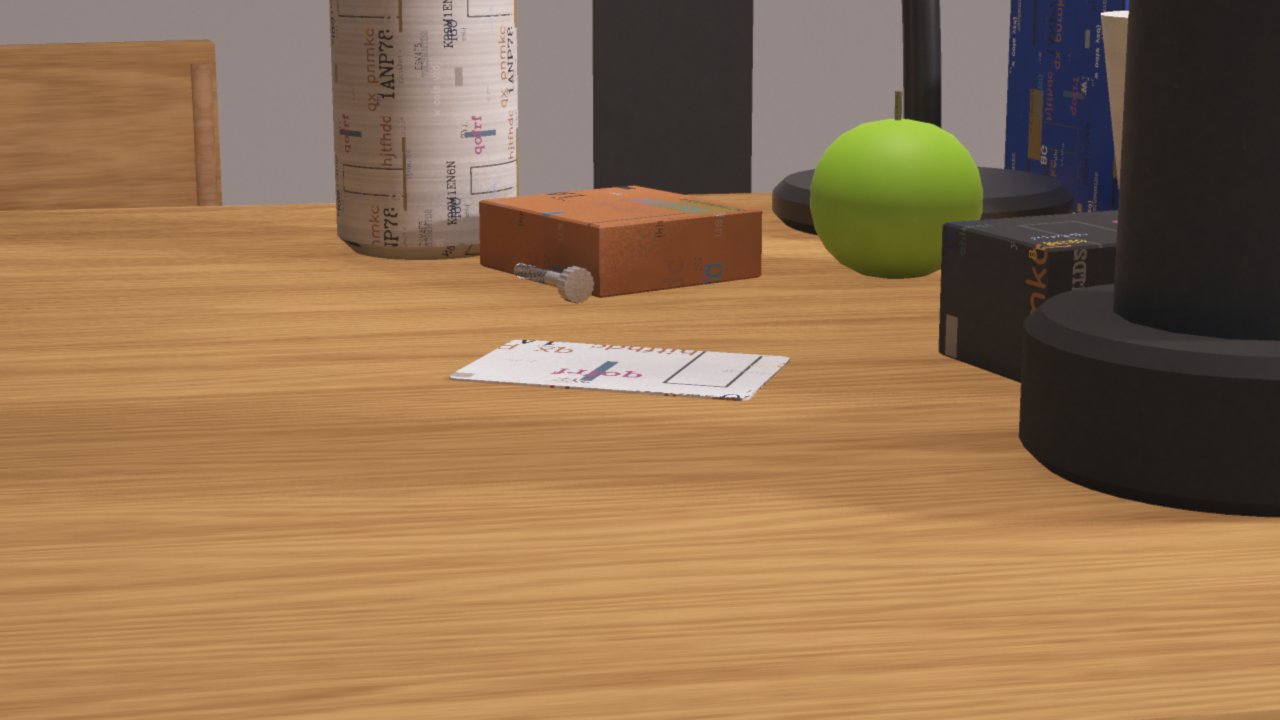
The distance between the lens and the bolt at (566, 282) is 657 millimeters.
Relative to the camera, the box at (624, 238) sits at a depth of 671 millimeters.
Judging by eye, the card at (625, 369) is 560 millimeters from the camera.
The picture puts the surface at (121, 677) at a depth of 335 millimeters.
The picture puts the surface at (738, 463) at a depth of 466 millimeters.
